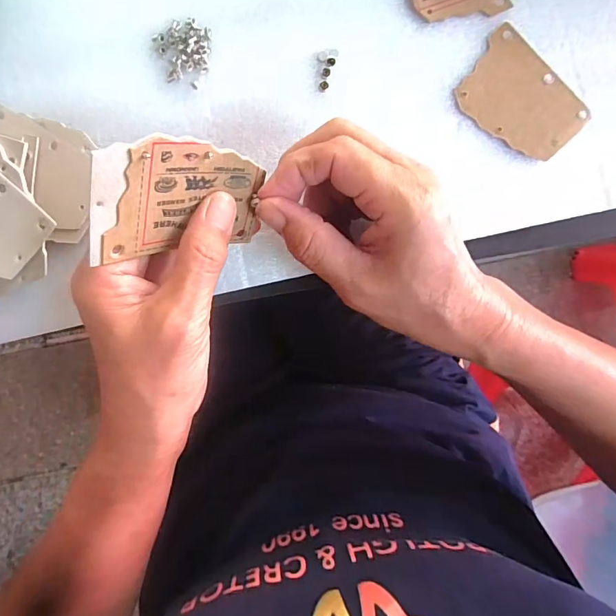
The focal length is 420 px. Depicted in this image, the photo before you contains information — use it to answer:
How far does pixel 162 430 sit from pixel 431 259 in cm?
14.1

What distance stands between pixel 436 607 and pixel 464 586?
1.7 cm

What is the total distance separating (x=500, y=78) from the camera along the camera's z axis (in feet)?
0.844

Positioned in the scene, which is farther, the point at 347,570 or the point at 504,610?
the point at 347,570

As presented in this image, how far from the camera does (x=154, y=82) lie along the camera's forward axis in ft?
0.747

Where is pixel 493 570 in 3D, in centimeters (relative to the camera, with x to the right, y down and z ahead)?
(8.2, 11.8, 22.9)

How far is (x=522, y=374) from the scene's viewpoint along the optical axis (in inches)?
9.33

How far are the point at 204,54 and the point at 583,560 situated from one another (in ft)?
2.253

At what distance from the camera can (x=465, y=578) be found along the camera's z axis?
224 mm

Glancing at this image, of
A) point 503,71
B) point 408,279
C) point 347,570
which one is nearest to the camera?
point 408,279

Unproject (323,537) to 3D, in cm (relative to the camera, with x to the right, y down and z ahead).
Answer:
(0.5, 12.3, 25.6)

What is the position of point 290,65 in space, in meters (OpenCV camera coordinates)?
(-0.012, -0.151, 0.238)

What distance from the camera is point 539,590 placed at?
0.217 metres

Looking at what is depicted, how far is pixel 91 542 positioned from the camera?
214 millimetres

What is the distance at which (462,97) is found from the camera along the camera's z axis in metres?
0.256

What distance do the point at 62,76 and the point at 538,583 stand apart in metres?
0.358

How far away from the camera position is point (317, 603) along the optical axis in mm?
216

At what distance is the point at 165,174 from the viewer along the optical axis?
0.164m

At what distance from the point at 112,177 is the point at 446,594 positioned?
231 millimetres

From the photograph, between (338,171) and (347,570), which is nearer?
(338,171)

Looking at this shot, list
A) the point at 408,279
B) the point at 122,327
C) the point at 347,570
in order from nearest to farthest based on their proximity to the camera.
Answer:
the point at 122,327 → the point at 408,279 → the point at 347,570

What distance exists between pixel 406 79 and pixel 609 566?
1.999ft

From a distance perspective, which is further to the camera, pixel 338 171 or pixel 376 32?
pixel 376 32
